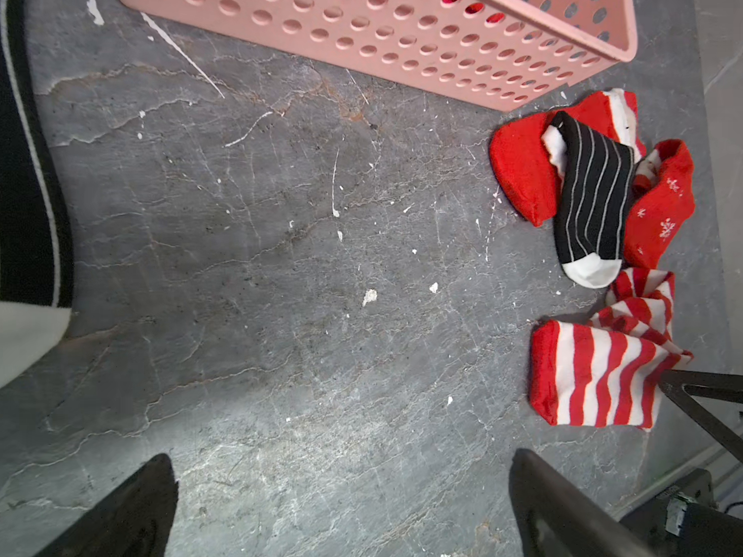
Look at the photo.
<question>Is the striped Santa sock at (x=599, y=364) to the gripper's left or to its right?</question>
<answer>My answer: right.</answer>
<question>Relative to the gripper's current aim, how far over and up or down is the pink basket at (x=477, y=47)?</question>
<answer>75 mm to the right and 112 mm up to line up with the pink basket at (x=477, y=47).</answer>
<question>Along the approach direction, how far must the gripper still advance to reach the striped Santa sock at (x=599, y=364)?</question>
<answer>155 mm.</answer>
<question>What is the projected distance from the fingertips to the pink basket at (x=477, y=47) along the approach direction?</question>
<answer>161 mm ahead.</answer>
